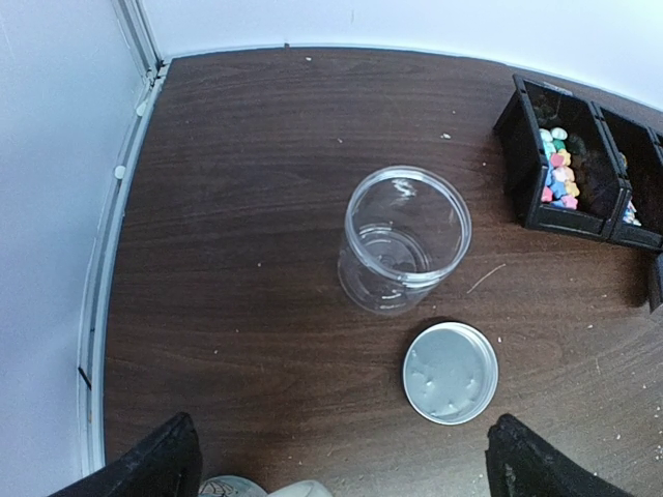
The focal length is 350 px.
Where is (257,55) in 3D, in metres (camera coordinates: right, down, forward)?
(-0.116, -0.284, 0.422)

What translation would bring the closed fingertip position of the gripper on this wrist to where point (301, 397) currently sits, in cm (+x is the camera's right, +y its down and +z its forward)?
(-3.2, 5.9, 17.4)

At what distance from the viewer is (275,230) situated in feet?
1.054

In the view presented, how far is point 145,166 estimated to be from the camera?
34.2 centimetres

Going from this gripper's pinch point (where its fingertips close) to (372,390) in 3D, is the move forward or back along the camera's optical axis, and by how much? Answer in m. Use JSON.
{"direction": "forward", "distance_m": 0.179}

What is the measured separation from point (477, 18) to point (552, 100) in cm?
18.4

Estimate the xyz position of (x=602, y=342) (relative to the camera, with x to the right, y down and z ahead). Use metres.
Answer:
(0.286, 0.091, 0.299)

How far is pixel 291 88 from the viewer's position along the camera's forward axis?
0.397 m

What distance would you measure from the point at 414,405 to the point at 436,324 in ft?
0.234

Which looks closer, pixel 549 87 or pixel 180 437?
pixel 180 437

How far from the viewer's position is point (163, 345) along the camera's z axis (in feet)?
0.895

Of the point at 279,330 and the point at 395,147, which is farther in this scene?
the point at 395,147

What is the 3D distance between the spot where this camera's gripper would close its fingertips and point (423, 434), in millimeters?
203

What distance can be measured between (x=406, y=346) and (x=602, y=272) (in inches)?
10.32

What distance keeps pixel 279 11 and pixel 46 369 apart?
52.2 cm

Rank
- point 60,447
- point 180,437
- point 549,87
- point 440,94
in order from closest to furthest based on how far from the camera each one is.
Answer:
point 180,437, point 60,447, point 549,87, point 440,94

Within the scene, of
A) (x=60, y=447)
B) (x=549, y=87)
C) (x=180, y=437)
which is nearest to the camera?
(x=180, y=437)

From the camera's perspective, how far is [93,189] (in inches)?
13.58

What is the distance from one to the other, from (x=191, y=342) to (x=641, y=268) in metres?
0.530

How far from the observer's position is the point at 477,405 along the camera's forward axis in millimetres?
266

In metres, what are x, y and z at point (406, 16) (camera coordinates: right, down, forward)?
(0.096, -0.351, 0.416)

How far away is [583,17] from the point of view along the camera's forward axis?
370 mm

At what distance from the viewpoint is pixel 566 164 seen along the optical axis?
37.0cm

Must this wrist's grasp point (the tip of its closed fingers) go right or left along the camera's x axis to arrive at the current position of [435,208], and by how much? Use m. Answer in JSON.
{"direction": "right", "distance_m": 0.072}

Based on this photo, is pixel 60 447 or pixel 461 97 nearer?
pixel 60 447

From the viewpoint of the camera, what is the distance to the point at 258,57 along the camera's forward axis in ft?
1.376

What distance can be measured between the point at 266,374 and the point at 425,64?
0.446 meters
